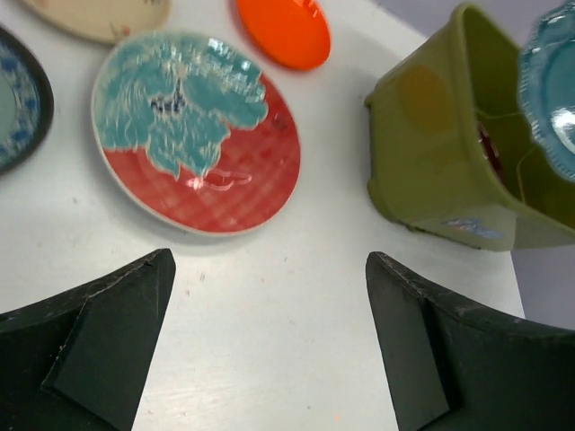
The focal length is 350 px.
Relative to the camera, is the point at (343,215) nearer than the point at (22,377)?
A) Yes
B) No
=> B
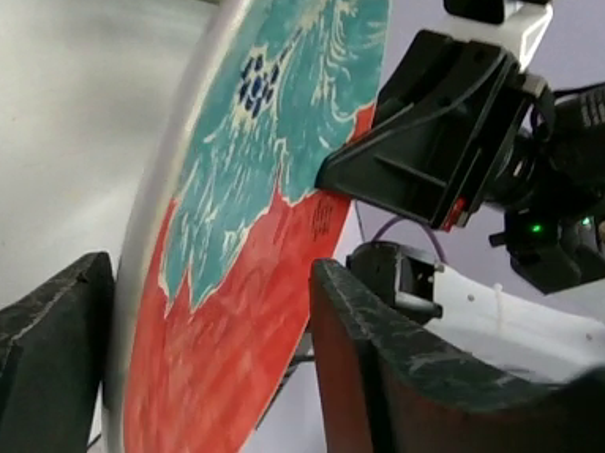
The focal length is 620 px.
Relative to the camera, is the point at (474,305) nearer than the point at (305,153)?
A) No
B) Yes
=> A
